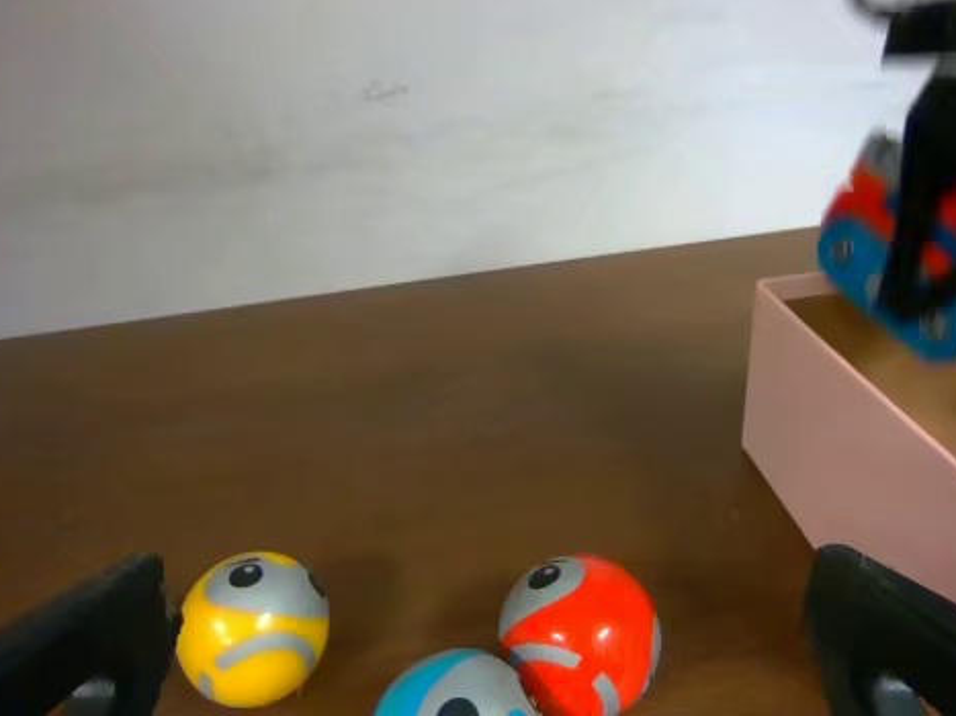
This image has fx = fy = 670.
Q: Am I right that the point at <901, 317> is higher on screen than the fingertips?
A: Yes.
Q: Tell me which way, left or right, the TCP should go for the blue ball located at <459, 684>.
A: Left!
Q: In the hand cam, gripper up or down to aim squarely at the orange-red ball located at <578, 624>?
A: Down.
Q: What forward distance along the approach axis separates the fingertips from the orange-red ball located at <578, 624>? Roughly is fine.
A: Roughly 9 centimeters ahead of the tips.
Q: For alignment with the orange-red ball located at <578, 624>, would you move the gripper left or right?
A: My answer: right.
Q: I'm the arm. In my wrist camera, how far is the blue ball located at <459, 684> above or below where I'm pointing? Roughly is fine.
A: Go 11 centimeters down.
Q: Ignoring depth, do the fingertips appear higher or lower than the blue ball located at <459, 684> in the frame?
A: In the frame, the fingertips appear higher than the blue ball located at <459, 684>.
